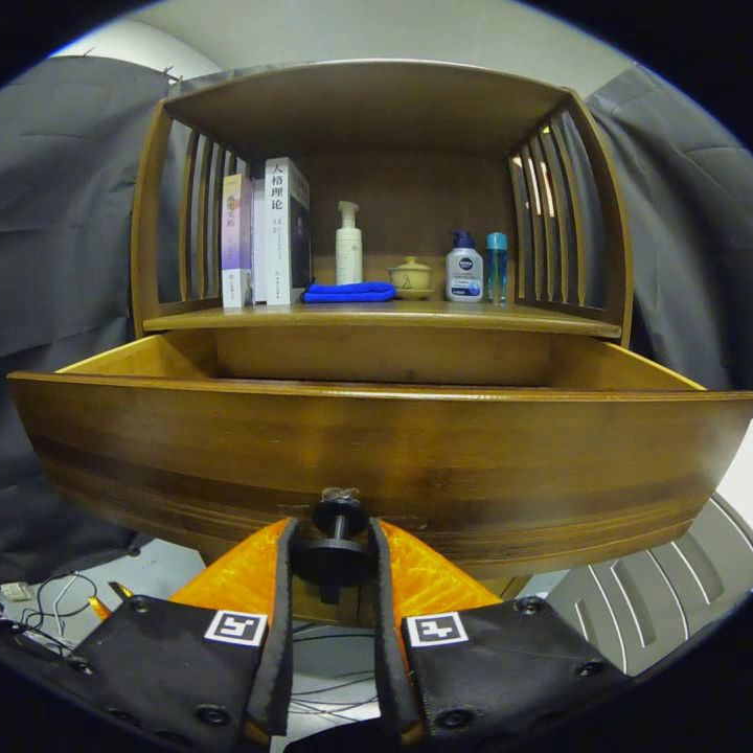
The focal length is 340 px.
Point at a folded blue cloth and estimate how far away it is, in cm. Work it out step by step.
Position in the image: (348, 292)
Endpoints: (303, 294), (395, 291)
Size in pixels = sqrt((395 - 303)^2 + (294 - 291)^2) = 92 px
True size: about 13.4 cm
Depth = focal length * true size / size in pixels = 340 * 13.4 / 92 = 49.5 cm
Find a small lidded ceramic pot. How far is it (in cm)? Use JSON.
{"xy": [411, 278], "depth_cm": 51.8}
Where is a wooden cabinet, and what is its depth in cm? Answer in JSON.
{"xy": [387, 188], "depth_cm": 54.6}
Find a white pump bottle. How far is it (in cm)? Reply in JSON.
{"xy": [348, 246], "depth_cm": 50.4}
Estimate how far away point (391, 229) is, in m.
0.575
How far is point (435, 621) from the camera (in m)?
0.062
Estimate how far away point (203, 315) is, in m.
0.361
